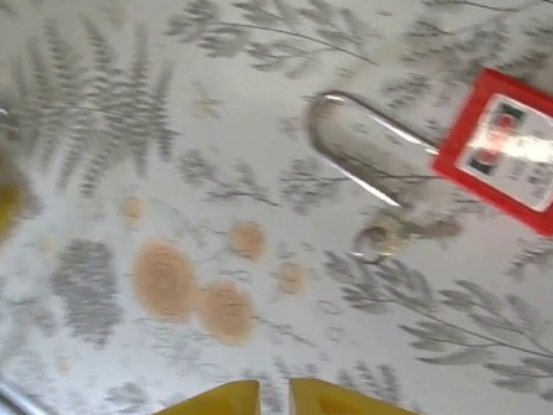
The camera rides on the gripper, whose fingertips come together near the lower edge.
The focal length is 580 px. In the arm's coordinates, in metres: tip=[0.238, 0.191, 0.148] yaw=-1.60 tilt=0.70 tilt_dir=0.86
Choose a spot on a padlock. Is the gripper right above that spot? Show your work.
Padlock: at (531, 151)
Spot straight below the gripper: (475, 273)
Offset right in the picture ≈ 0.023 m
Offset up in the picture ≈ 0.044 m
Picture right, in the arm's axes = (cos(yaw), sin(yaw)) = (cos(-1.60), sin(-1.60)) = (-0.029, -1.000)
Picture up, in the arm's axes = (-sin(yaw), cos(yaw)) = (1.000, -0.029)
Move = offset right * picture right + offset up * picture up = 0.023 * (-0.029, -1.000) + 0.044 * (1.000, -0.029) = (0.043, -0.024) m
New position = tip + move = (0.238, 0.191) + (0.043, -0.024) = (0.281, 0.167) m
Length of the move = sqrt(0.043^2 + (-0.024)^2) = 0.049 m
Lined up (within 0.02 m)? 0.049 >= 0.02, so no
